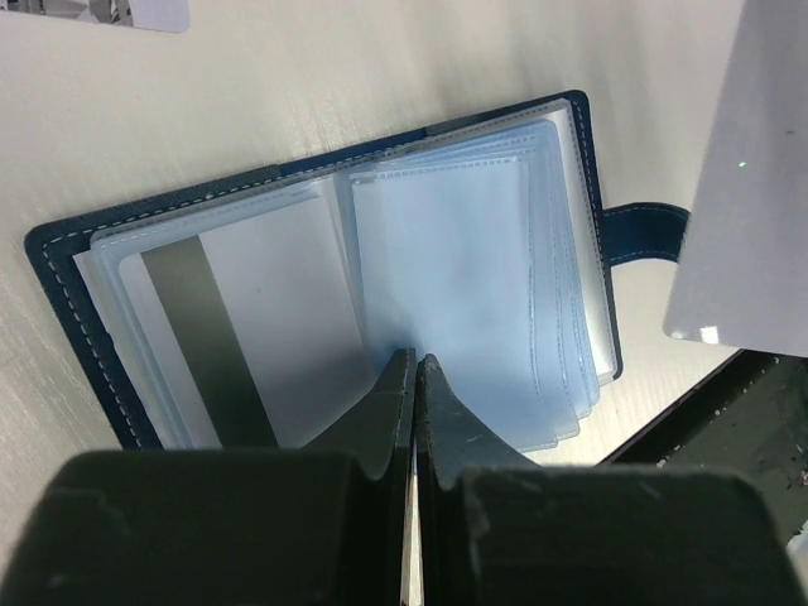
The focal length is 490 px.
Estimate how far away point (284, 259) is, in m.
0.128
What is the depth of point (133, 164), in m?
0.115
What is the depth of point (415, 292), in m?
0.145
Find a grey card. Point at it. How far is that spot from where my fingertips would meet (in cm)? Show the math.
Where the fingertips would meet: pixel (413, 367), depth ~ 14.9 cm
Grey card: pixel (745, 190), depth ~ 11.0 cm
Ahead = object depth - fingertip depth = 11.0 - 14.9 = -3.9 cm
Right of the fingertips ~ 7.4 cm
Down from the fingertips ~ -4.5 cm
Distance = sqrt(ahead**2 + right**2 + down**2) = sqrt((-3.9)**2 + 7.4**2 + (-4.5)**2) = 9.5 cm
